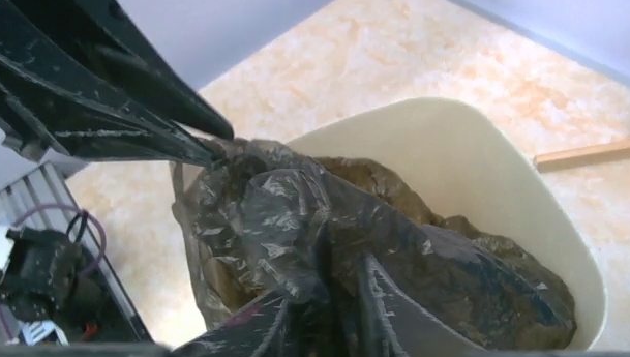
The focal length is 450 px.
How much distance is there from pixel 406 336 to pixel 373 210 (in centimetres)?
8.5

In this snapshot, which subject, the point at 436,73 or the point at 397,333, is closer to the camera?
the point at 397,333

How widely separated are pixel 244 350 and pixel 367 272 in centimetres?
5.4

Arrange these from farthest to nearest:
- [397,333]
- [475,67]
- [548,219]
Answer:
[475,67]
[548,219]
[397,333]

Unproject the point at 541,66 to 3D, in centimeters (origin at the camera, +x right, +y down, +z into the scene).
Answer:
(34.5, -17.0, 66.2)

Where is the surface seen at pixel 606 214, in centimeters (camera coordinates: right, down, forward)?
(34.8, 4.3, 50.5)

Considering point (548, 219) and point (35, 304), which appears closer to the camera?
point (548, 219)

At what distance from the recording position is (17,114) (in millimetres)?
213

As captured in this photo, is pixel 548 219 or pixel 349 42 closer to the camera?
pixel 548 219

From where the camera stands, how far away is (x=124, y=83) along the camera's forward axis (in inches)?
9.36

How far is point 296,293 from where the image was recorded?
0.11m

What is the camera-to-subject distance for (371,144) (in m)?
0.34

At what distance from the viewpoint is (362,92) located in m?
0.71

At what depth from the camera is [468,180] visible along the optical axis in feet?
1.12

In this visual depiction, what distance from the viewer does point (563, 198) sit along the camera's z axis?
1.739 feet

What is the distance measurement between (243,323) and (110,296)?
0.57 meters

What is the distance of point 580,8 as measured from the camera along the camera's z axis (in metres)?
0.64

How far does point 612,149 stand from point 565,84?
145 millimetres

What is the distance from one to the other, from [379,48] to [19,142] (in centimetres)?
62.5

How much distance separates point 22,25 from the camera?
0.19 meters

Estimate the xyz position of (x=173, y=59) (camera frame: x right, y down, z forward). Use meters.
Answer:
(-0.245, -0.206, 0.808)

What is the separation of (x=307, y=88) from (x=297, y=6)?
24.9cm

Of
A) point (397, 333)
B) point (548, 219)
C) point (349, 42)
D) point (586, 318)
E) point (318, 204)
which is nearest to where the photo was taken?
point (397, 333)
